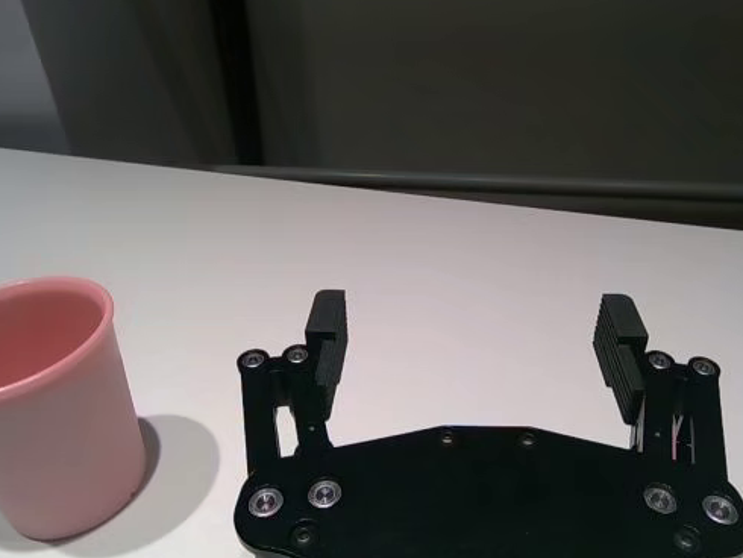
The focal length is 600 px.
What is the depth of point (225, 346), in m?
0.32
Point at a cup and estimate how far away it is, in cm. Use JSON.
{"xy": [40, 414], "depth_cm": 19.4}
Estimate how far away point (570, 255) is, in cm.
40.1
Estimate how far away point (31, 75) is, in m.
0.58
